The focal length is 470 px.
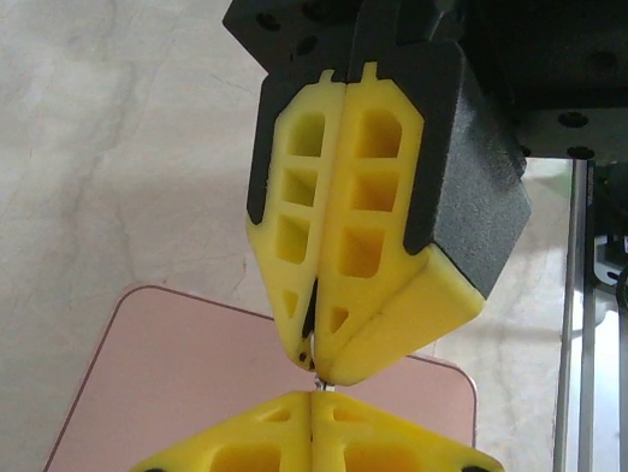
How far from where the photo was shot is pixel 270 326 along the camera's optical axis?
22.1cm

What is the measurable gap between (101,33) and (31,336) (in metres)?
0.266

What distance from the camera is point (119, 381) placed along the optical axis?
19.7 cm

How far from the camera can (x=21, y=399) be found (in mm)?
261

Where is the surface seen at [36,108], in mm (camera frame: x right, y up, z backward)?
(-210, 96, -353)

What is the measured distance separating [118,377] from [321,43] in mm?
160

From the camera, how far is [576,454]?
308 millimetres

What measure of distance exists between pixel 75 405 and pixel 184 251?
5.75 inches

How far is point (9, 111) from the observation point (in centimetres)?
34.7

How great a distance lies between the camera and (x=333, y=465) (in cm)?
6.4

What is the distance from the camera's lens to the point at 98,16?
411mm

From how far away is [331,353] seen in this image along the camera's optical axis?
9.8 cm

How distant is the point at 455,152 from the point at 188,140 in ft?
1.029

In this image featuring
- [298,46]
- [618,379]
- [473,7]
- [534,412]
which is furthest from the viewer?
[618,379]

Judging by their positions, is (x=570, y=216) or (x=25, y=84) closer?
(x=25, y=84)

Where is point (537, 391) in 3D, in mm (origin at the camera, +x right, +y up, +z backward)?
(154, -108, -325)

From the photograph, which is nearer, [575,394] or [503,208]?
[503,208]

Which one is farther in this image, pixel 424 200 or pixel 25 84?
pixel 25 84

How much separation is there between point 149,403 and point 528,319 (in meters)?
0.276

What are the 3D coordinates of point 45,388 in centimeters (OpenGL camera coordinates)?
(-15.4, -8.7, -26.6)

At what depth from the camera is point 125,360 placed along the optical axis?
0.202 meters

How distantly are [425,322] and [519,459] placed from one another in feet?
0.860

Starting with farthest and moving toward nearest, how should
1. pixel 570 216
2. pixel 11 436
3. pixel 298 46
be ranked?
pixel 570 216 → pixel 11 436 → pixel 298 46
